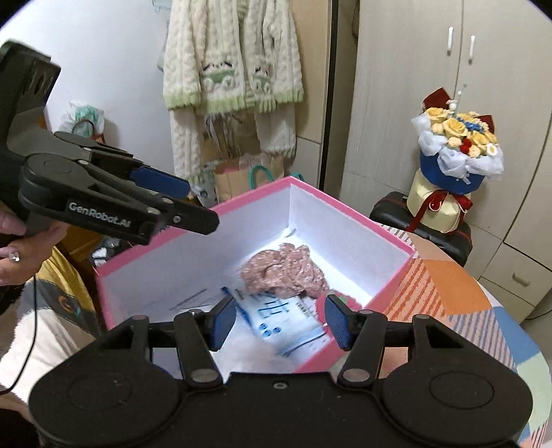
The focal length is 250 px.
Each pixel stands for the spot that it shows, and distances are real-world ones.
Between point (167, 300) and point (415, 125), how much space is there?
644 mm

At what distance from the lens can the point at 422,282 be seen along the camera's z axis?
0.37 m

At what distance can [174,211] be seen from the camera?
0.15 meters

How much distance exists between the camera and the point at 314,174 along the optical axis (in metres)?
1.24

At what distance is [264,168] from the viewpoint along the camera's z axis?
110.6cm

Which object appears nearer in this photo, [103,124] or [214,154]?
[103,124]

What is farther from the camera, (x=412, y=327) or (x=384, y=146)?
(x=384, y=146)

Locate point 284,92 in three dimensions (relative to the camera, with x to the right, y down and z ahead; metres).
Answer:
(0.022, -0.606, 0.903)

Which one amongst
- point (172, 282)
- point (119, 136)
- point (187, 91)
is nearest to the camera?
point (172, 282)

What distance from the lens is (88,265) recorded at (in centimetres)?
99.2

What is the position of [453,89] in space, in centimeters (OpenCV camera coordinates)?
(54.8, -48.6, 55.6)

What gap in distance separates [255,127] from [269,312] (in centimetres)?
119.0

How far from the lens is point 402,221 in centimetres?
72.6

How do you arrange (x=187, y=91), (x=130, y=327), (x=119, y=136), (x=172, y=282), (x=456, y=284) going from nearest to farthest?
(x=130, y=327)
(x=172, y=282)
(x=456, y=284)
(x=187, y=91)
(x=119, y=136)

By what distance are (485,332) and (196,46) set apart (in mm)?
1048

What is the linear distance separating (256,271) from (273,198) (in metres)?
0.12

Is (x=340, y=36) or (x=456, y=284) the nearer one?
(x=456, y=284)

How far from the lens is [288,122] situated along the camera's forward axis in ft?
3.62

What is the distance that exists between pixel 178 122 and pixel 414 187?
841 millimetres

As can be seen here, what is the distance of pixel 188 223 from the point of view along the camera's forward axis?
0.16 metres

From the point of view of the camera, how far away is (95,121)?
0.91m

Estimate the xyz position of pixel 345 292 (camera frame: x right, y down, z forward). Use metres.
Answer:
(0.092, 0.068, 0.344)

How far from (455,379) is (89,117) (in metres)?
1.41
